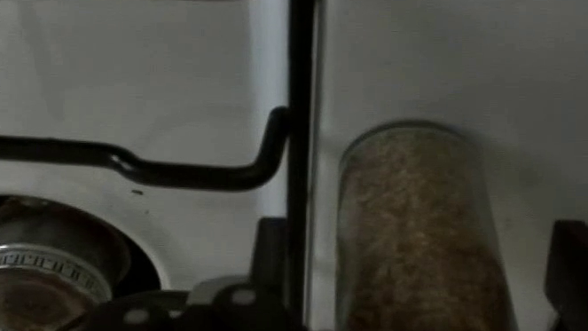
- What's the range from the camera to pixel (11, 28), in centimeters? Answer in a sentence.
- That's 21 cm.
- Where in the image can you see the stovetop?
- (505, 19)
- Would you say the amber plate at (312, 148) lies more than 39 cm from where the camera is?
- This photo doesn't show any amber plate.
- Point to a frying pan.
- This image doesn't seem to have a frying pan in it.
